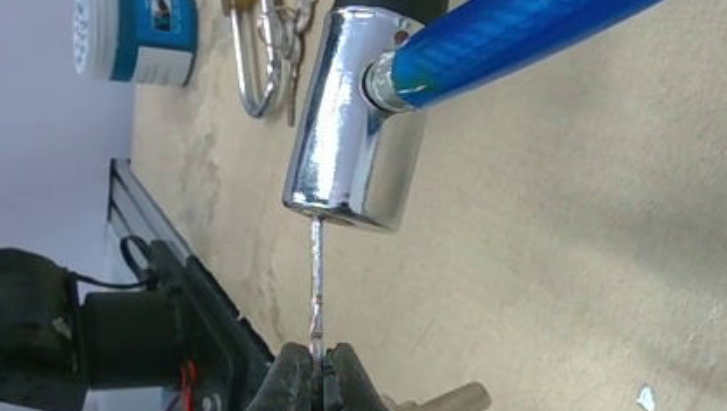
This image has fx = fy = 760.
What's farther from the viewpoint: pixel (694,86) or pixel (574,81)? Pixel (574,81)
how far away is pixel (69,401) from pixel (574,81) 0.351 m
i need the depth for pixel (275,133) 0.384 m
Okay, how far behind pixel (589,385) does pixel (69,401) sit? 0.234 m
